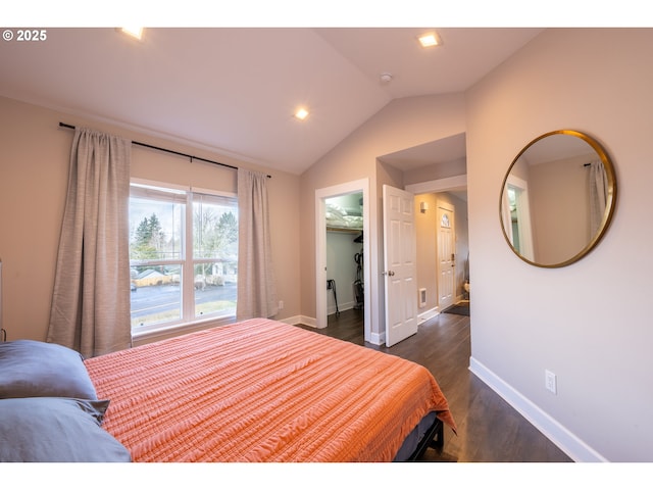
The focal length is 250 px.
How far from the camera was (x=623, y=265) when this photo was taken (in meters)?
1.27

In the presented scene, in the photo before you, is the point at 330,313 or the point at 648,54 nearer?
the point at 648,54

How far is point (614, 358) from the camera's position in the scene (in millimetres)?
1313

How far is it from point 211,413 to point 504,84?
2.96m

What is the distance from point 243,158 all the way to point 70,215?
1900 millimetres

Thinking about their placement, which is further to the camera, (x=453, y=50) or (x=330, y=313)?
(x=330, y=313)

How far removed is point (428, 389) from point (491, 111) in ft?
7.58

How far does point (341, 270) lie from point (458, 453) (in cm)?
373

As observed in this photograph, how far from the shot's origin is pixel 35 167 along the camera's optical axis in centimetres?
212

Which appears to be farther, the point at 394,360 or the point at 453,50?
the point at 453,50

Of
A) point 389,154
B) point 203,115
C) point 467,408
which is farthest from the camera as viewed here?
point 389,154

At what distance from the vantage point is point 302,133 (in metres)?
3.29

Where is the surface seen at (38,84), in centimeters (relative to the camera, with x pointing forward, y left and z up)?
(200, 227, 127)

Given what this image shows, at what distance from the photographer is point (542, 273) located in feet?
5.71

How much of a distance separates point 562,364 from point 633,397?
356 millimetres

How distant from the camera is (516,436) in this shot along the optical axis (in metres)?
1.61

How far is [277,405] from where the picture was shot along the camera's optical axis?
42.3 inches

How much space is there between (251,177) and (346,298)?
297 cm

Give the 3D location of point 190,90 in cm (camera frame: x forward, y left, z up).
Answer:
(236, 126, 143)

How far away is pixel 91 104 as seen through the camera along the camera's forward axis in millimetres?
2260

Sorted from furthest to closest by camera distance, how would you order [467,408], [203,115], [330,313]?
1. [330,313]
2. [203,115]
3. [467,408]

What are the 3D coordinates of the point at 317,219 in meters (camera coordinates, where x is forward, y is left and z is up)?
(3.88, 0.13, 0.38)

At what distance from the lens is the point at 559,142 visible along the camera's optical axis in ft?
5.32
